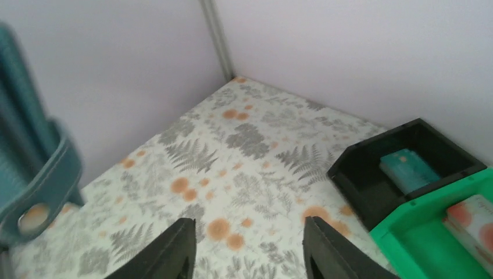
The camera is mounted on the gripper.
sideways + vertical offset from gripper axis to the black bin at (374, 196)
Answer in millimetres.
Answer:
right: 210; down: 198
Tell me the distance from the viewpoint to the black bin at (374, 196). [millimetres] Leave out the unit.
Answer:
430
